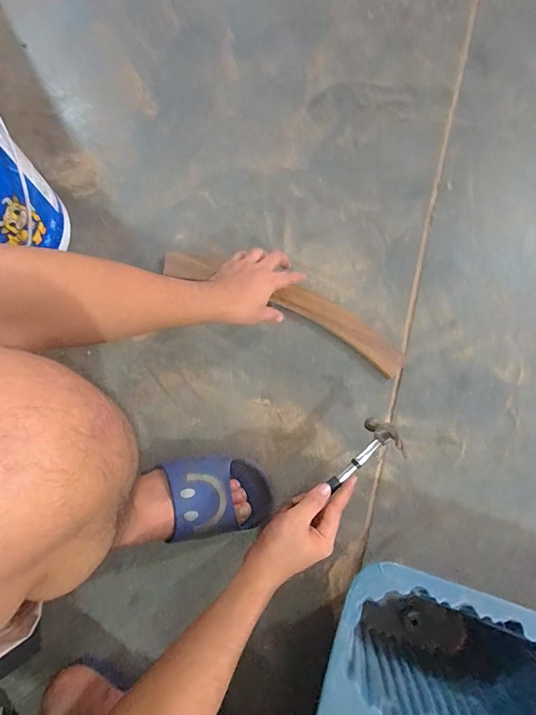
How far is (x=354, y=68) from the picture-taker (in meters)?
0.785

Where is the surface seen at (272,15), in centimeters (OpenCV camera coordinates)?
(0.9, -72.2, 80.1)

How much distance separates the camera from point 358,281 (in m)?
0.667

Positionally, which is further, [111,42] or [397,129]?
[111,42]

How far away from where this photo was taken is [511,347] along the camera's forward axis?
63.7cm

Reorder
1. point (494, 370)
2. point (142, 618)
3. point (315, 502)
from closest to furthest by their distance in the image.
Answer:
point (315, 502) → point (142, 618) → point (494, 370)

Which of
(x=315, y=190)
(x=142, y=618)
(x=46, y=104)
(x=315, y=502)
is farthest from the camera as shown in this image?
(x=46, y=104)

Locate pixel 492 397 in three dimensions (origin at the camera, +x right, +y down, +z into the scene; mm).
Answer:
(367, 66, 620)

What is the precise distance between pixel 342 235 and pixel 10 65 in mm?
824

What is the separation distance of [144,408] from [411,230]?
0.565 metres

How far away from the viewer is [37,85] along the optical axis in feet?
2.676

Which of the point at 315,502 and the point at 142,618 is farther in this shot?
the point at 142,618

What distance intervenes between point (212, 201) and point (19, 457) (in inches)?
25.80

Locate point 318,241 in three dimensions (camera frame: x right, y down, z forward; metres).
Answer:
(0.092, -0.212, 0.692)

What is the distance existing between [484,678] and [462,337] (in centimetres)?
47.1

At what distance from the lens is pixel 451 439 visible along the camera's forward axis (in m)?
0.610

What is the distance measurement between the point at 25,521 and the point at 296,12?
1049 millimetres

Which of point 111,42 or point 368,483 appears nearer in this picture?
point 368,483

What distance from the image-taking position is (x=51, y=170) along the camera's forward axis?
0.749m

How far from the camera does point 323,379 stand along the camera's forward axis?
62.7 cm

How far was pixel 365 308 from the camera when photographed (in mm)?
657

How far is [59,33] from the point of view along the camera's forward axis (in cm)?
83.1

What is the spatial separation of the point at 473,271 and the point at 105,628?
2.681 feet
